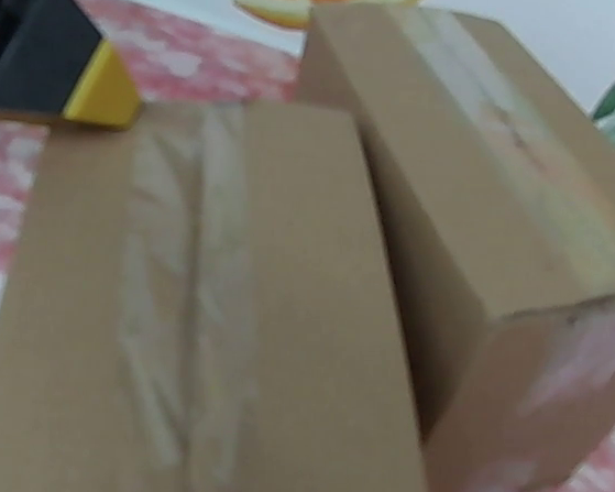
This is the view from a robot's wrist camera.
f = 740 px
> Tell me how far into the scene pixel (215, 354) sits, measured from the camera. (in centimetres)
Approximately 21.5 cm
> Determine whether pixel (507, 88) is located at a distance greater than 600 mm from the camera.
Nope
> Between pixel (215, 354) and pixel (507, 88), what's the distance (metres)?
Approximately 0.226 m
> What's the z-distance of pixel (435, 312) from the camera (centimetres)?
Approximately 27.5 cm
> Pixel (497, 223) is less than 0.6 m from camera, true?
Yep
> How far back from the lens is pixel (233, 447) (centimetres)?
Approximately 19.3 cm
